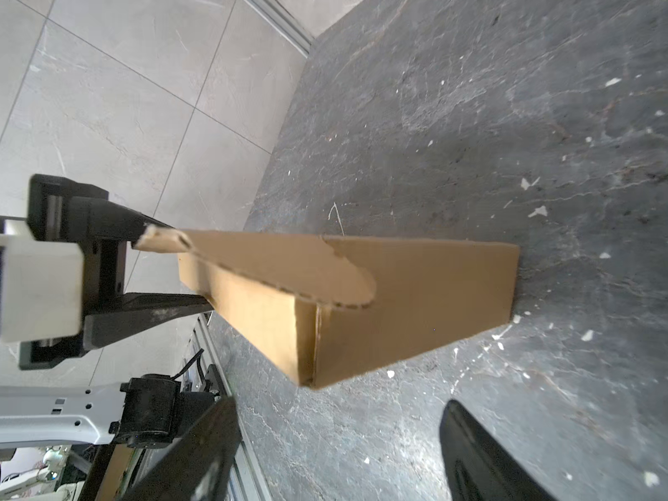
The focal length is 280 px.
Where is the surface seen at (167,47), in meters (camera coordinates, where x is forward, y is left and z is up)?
(0.605, 0.354, 0.406)

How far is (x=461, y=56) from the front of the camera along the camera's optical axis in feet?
0.97

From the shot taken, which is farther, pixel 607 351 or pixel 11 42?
pixel 11 42

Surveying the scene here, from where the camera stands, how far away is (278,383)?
38.1cm

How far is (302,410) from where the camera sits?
328 mm

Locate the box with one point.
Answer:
[410, 304]

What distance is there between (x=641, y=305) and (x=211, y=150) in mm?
756

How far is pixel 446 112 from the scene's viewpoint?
28.9 centimetres

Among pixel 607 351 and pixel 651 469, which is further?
pixel 607 351

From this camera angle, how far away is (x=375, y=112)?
0.39m

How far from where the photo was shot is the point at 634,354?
0.468 feet

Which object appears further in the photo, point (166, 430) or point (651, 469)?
point (166, 430)

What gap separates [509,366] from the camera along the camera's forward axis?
0.18 m

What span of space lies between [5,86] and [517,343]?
82.4 cm

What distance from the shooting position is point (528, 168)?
0.689 feet

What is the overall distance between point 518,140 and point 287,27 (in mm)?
708

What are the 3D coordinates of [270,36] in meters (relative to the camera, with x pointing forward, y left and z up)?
(0.711, 0.159, 0.503)

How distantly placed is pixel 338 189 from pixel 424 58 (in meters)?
0.18
